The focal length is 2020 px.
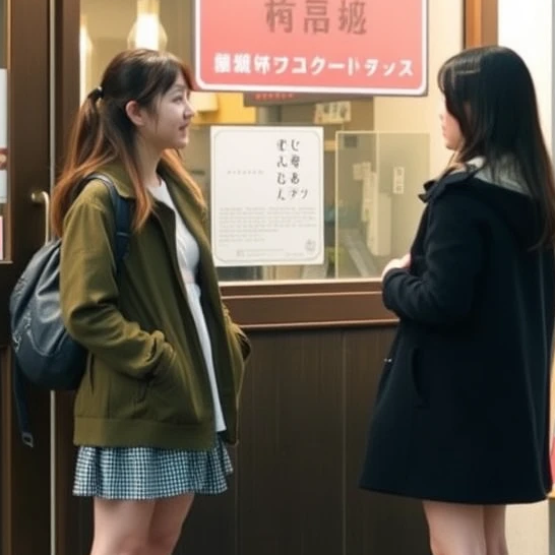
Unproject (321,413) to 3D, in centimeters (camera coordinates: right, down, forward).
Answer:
(14, 42, 625)

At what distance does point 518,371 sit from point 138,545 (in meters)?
1.07

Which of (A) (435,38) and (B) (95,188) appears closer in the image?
(B) (95,188)

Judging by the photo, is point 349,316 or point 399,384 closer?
point 399,384

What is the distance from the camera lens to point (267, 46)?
20.1ft

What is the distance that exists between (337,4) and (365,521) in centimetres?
162

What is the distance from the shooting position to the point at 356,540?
20.8 ft

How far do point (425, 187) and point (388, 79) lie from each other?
1143 mm

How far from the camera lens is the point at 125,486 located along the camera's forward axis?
199 inches

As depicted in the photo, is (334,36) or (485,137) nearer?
(485,137)

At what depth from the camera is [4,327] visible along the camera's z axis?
555 cm

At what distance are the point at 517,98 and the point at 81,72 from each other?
1397 millimetres

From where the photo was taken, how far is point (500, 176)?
5.01 meters

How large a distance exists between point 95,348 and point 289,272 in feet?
4.59

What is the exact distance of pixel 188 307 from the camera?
515 centimetres

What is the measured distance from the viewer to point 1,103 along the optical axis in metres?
5.60

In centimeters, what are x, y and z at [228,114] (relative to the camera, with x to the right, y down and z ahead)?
(-15, -49, 611)

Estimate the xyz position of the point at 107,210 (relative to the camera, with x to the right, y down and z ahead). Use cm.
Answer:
(-42, -16, 499)

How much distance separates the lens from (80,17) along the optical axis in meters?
5.77

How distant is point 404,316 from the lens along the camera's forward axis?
5.03 meters

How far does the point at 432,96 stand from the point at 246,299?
0.97 m
